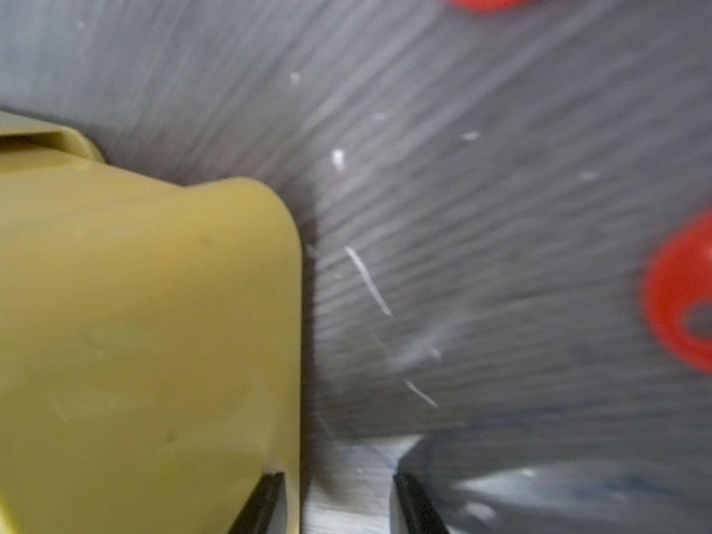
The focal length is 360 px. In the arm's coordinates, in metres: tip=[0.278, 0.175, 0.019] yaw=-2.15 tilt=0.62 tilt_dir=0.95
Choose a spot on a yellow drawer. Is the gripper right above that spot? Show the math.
Yellow drawer: pixel (99, 323)
Where the gripper would land: (365, 470)
Offset right in the image ≈ -0.020 m
Offset up in the image ≈ 0.058 m
Image right, in the arm's axes = (cos(yaw), sin(yaw)) = (cos(-2.15), sin(-2.15)) = (-0.547, -0.837)
Image up, in the arm's axes = (-sin(yaw), cos(yaw)) = (0.837, -0.547)
Move = offset right · image right + offset up · image up = -0.020 · (-0.547, -0.837) + 0.058 · (0.837, -0.547) = (0.059, -0.015) m
Goal = tip + move = (0.278, 0.175) + (0.059, -0.015) = (0.337, 0.160) m
Distance to move = √(0.059² + (-0.015)²) = 0.061 m
Lined up (within 0.02 m)? 0.061 ≥ 0.02, so no
